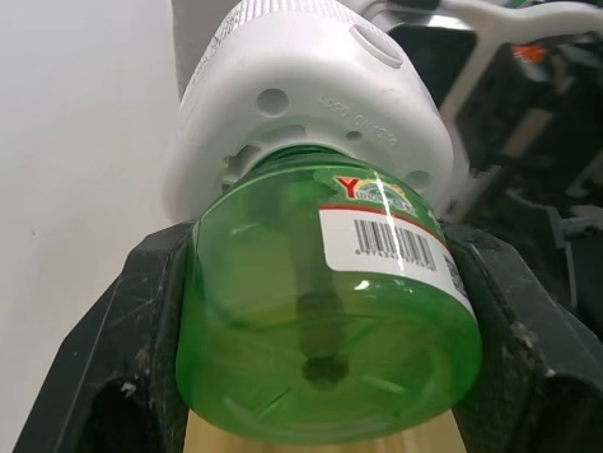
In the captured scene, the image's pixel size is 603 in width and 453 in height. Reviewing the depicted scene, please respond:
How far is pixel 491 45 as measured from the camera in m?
0.150

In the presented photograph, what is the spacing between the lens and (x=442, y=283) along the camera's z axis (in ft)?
0.227

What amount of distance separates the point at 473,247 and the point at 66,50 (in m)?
0.364

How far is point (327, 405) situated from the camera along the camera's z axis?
76mm

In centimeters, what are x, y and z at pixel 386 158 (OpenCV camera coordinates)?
(1.7, -1.4, 10.2)

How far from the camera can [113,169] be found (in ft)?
1.419

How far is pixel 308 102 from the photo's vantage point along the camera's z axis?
92 mm

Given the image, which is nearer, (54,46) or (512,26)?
(512,26)

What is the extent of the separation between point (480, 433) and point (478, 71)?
0.372 ft

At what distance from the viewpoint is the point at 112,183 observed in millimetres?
432

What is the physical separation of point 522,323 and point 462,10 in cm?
11.0

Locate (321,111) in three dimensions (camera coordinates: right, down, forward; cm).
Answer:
(0.3, -2.2, 9.3)

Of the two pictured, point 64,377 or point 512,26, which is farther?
point 512,26

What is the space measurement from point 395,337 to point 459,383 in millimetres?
15

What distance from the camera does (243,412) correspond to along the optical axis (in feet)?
0.248

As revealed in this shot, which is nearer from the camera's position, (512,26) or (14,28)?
(512,26)

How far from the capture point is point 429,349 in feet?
0.231
